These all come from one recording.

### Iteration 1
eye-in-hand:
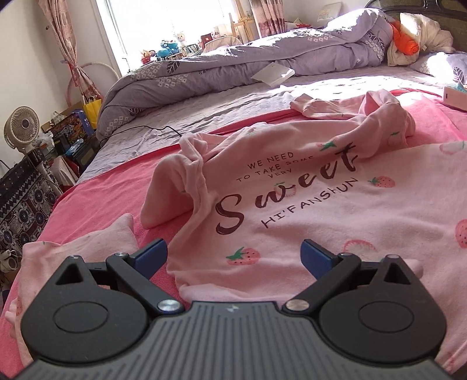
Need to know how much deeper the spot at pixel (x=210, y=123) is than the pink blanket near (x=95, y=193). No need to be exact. ~0.16 m

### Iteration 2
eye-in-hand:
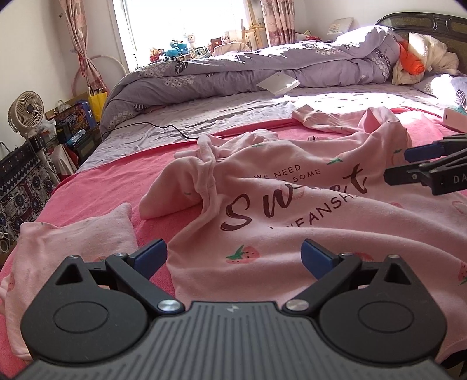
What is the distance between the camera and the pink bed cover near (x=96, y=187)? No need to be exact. ~0.40 m
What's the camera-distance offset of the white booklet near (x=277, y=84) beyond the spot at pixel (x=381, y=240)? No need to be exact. ~0.69 m
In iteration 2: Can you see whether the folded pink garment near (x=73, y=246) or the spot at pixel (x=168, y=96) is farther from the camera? the spot at pixel (x=168, y=96)
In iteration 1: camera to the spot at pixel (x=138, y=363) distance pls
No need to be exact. ~0.04 m

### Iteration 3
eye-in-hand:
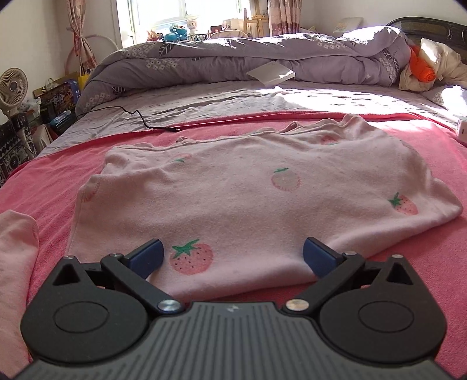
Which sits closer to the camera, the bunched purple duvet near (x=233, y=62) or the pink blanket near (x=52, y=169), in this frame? the pink blanket
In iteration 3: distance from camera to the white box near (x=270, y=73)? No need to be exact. ~0.72 m
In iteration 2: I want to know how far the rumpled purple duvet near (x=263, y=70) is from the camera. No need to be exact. ~0.90 m
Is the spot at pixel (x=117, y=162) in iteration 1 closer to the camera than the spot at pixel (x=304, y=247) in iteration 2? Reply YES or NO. NO
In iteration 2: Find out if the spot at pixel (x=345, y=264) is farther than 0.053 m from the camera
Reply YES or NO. YES
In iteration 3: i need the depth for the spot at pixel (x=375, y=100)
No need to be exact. ~0.59 m
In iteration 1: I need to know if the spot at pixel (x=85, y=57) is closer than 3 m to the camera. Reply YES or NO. YES
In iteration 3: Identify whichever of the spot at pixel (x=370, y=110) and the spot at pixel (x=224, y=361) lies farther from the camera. the spot at pixel (x=370, y=110)
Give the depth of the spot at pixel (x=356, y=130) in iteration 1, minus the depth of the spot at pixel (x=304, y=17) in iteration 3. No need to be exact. -1.49 m
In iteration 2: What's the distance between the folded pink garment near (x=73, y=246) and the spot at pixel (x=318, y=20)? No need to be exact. ~2.76 m
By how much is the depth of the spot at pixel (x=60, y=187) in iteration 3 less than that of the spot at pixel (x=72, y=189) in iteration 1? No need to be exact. 0.19 m
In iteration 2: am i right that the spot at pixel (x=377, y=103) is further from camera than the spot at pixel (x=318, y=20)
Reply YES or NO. NO
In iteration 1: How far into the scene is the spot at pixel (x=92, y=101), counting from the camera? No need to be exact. ~1.78 m
